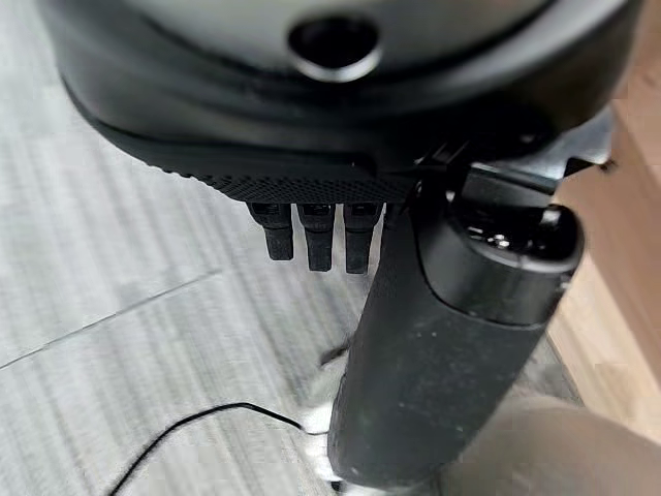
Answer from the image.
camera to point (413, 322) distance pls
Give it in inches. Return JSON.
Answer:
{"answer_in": 2.5}
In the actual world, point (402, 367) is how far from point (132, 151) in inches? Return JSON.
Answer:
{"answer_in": 2.8}
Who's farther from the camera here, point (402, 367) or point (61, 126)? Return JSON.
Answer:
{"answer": "point (61, 126)"}
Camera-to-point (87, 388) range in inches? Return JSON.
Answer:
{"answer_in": 20.0}
